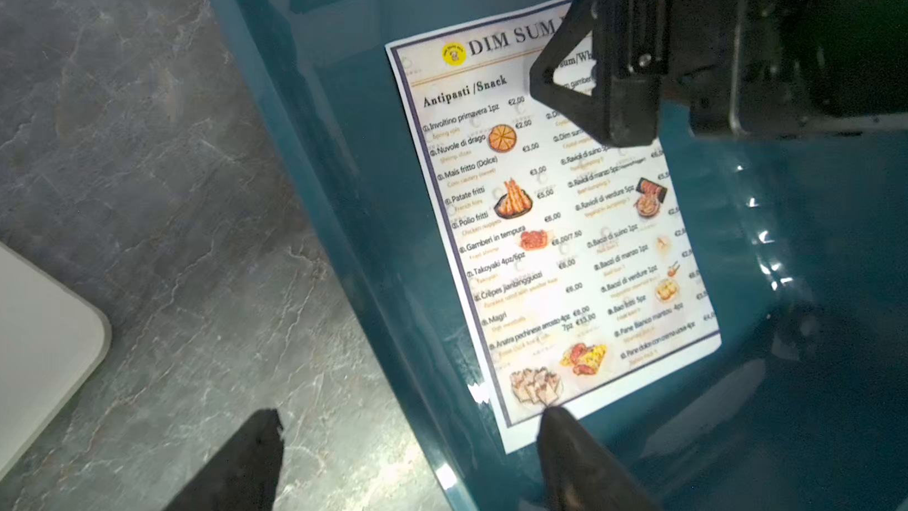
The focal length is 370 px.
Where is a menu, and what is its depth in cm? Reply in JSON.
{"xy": [577, 277], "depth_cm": 20.4}
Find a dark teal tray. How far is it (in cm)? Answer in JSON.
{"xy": [777, 444], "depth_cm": 18.2}
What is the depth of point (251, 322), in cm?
18.5
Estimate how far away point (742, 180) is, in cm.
21.5
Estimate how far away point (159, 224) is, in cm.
18.2
